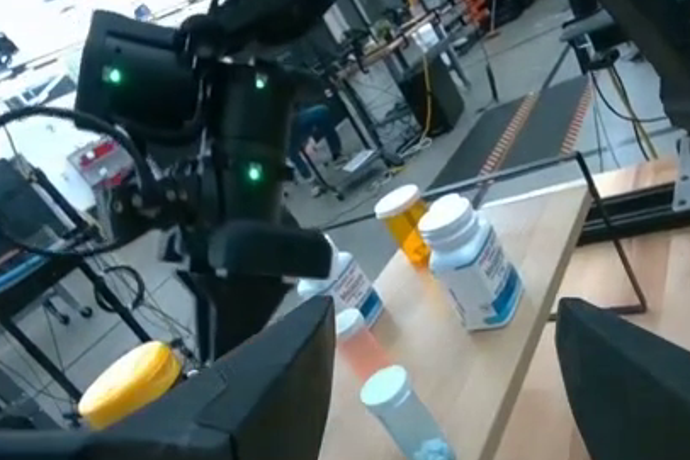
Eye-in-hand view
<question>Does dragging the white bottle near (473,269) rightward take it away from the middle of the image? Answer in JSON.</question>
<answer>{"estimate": "yes"}</answer>
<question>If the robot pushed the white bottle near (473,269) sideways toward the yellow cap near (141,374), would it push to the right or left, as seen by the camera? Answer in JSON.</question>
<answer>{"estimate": "left"}</answer>
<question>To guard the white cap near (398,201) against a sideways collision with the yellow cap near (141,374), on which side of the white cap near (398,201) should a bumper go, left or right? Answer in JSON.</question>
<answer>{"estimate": "left"}</answer>
